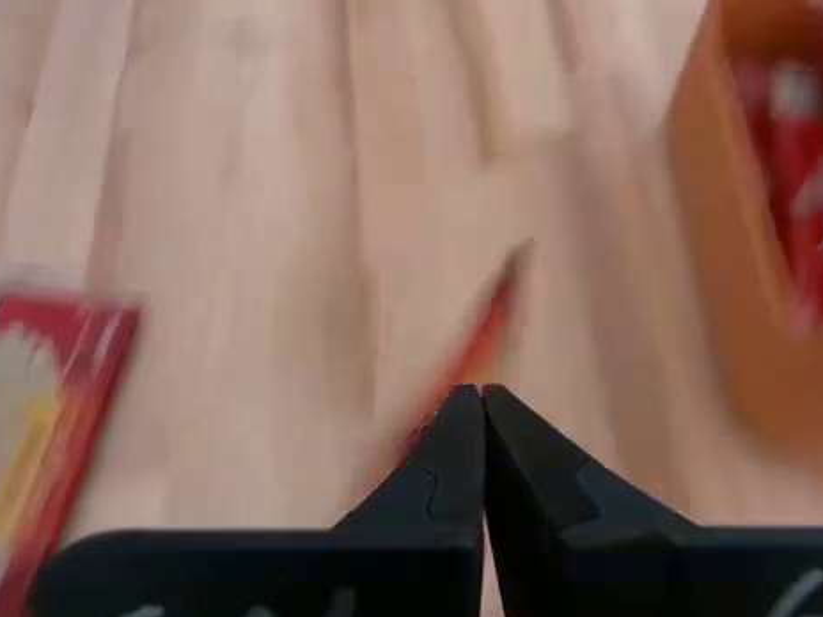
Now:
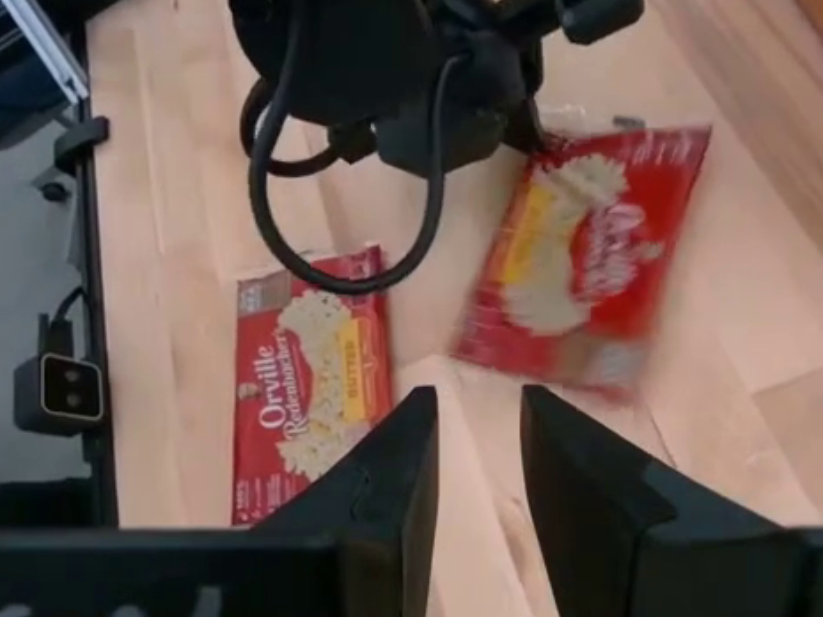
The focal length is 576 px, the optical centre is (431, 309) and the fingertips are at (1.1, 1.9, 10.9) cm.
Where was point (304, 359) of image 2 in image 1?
out of view
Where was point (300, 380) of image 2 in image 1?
out of view
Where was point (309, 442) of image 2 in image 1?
out of view
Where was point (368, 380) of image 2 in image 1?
[42, 484]
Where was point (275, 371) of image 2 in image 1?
out of view
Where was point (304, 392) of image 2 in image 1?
out of view
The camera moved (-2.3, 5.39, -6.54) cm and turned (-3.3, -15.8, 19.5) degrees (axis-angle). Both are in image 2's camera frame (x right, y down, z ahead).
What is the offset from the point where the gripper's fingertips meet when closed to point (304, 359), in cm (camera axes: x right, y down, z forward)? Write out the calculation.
In image 1: out of view, so can't triangulate
Depth by eye: about 34.8 cm
Right of the camera = (x - centre x) * depth / focal length = (304 - 431) * 34.8 / 576 = -7.7 cm
Down from the camera = (y - centre y) * depth / focal length = (359 - 309) * 34.8 / 576 = 3.0 cm
From the fingertips = (right, down, depth) - fingertips = (-7.7, 3.0, 34.8) - (1.1, 1.9, 10.9) = (-8.8, 1.1, 23.9) cm
Between the fingers? no
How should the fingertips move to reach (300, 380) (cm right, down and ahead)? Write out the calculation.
In image 1: out of view, so can't triangulate
Depth by eye: about 34.4 cm
Right of the camera = (x - centre x) * depth / focal length = (300 - 431) * 34.4 / 576 = -7.8 cm
Down from the camera = (y - centre y) * depth / focal length = (380 - 309) * 34.4 / 576 = 4.2 cm
From the fingertips = (right, down, depth) - fingertips = (-7.8, 4.2, 34.4) - (1.1, 1.9, 10.9) = (-8.9, 2.3, 23.5) cm
Between the fingers? no
